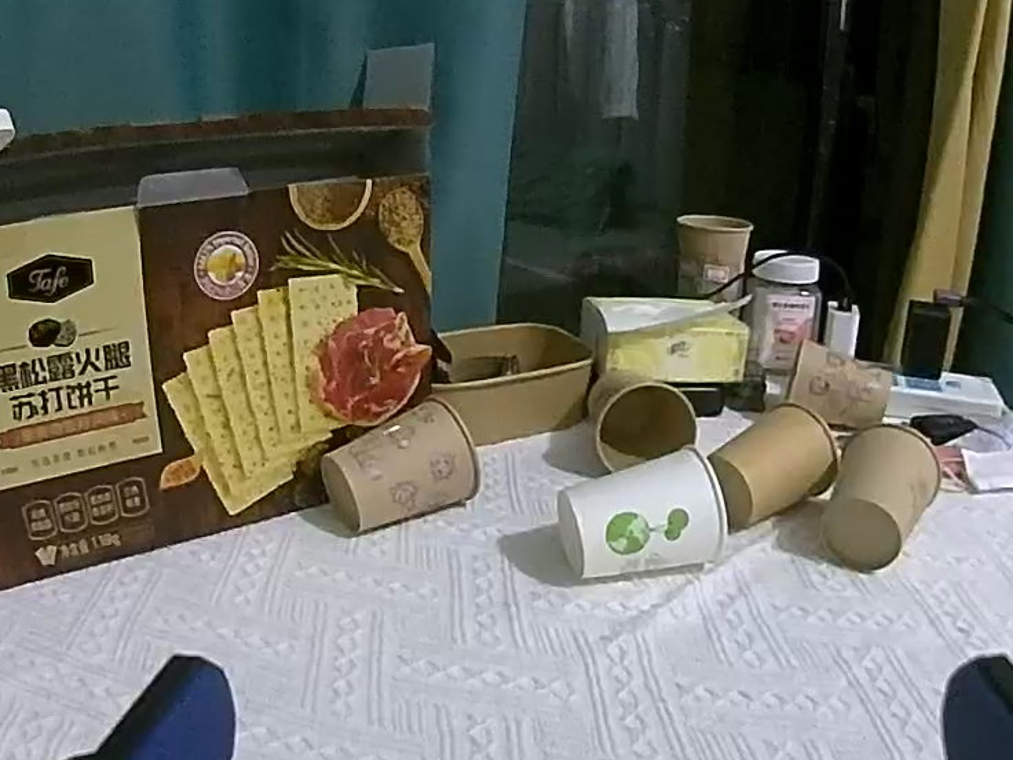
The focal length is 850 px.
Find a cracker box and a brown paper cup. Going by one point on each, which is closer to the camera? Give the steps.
Cracker box: pixel (163, 320), depth ≈ 44.1 cm
Brown paper cup: pixel (406, 468), depth ≈ 51.4 cm
Depths: 44.1 < 51.4
Closer to the camera: cracker box
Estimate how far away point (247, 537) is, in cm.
50.7
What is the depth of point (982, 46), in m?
1.011
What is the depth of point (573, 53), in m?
1.487
